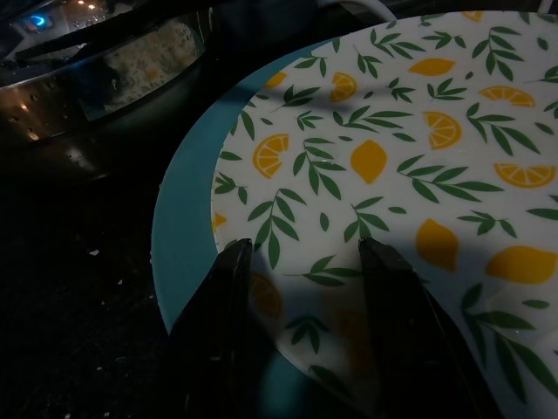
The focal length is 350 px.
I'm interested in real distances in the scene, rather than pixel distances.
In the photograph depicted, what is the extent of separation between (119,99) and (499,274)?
0.167m

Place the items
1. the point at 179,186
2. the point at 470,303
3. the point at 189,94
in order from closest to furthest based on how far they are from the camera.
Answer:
1. the point at 470,303
2. the point at 179,186
3. the point at 189,94

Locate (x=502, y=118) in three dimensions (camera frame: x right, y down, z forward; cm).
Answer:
(9.2, -3.8, 14.0)

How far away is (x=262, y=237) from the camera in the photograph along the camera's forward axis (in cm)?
11.9

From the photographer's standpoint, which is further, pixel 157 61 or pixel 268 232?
pixel 157 61

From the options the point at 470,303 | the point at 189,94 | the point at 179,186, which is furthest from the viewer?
the point at 189,94

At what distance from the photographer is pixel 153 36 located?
6.33 inches

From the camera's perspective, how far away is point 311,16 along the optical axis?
23.7 centimetres

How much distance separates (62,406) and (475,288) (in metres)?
0.133

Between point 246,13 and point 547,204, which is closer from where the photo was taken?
point 547,204

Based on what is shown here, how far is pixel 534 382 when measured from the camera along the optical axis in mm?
83

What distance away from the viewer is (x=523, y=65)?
0.152 metres

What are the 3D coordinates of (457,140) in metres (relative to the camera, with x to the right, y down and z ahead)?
(0.071, -0.028, 0.136)

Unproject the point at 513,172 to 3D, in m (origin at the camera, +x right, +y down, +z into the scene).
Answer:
(0.085, -0.014, 0.124)

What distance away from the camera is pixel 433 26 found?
171mm

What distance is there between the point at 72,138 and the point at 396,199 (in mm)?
146

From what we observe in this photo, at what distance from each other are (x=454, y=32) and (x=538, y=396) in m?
0.158

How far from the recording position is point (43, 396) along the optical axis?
0.373 feet

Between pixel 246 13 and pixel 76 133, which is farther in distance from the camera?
pixel 246 13

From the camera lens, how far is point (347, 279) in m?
0.108

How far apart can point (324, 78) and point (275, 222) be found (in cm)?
8.4

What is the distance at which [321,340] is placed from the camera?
97 millimetres

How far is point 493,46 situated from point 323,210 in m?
0.120
